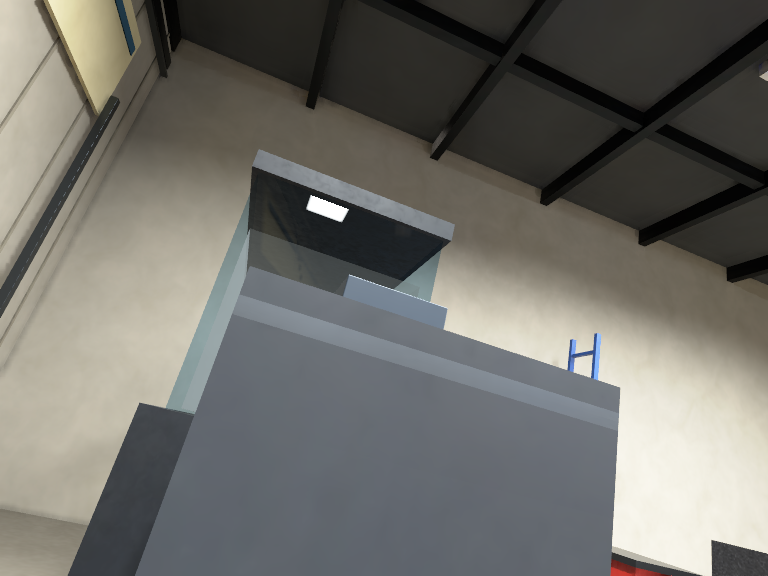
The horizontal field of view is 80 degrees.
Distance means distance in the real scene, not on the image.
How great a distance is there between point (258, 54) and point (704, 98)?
423.1 centimetres

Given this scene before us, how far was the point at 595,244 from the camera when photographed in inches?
224.99

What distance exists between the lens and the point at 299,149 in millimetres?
4823

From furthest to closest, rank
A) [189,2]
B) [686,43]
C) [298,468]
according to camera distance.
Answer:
1. [189,2]
2. [686,43]
3. [298,468]

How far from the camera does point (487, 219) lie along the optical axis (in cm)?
531.6

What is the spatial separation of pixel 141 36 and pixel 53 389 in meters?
3.043

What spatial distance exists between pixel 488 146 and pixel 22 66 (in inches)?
164.02

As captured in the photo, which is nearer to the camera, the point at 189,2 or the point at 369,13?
the point at 369,13

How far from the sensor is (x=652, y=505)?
4.948 metres

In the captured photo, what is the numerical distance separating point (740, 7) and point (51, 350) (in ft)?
18.995

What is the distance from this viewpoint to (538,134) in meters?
4.840

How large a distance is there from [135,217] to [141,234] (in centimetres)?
17.2

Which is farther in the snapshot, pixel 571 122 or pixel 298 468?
pixel 571 122

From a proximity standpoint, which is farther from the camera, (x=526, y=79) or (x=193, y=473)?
(x=526, y=79)

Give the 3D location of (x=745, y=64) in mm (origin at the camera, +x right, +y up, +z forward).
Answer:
(2706, 1673, 3419)

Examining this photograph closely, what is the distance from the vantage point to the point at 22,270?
3119mm

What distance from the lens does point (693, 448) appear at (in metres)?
5.319

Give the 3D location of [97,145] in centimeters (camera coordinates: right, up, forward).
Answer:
(-240.8, 119.8, 383.8)

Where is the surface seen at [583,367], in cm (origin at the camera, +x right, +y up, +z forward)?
(225.5, -89.9, 516.2)

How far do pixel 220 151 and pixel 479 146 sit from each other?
9.242ft

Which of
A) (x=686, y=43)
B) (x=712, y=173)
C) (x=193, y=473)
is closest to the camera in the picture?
(x=193, y=473)

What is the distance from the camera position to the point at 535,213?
18.235 ft

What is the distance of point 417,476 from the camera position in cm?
43.6
